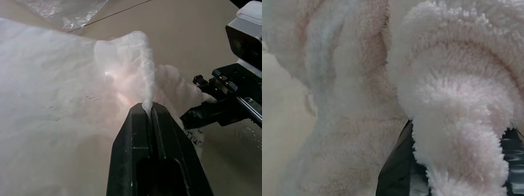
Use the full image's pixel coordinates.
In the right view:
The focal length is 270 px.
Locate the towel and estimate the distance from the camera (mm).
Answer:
(445, 56), 61 mm

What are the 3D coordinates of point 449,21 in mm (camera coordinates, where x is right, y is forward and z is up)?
(13, 60, 18)

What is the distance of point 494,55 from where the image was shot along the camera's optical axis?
60mm

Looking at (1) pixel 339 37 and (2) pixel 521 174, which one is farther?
(1) pixel 339 37

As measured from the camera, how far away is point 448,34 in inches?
2.41

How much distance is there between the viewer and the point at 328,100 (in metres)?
0.112

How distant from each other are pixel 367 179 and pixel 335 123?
0.086 ft

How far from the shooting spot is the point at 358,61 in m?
0.094

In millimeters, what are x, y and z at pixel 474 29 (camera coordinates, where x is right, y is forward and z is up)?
(18, 59, 16)

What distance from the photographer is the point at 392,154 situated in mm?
70

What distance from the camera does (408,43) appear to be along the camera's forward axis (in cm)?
6.6

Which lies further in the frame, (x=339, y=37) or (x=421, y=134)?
(x=339, y=37)

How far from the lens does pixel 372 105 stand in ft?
0.326

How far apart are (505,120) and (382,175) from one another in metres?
0.032

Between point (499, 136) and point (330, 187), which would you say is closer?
point (499, 136)

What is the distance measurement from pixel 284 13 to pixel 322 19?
0.64 inches

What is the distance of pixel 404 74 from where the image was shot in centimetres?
6.9

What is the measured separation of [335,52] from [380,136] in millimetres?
34
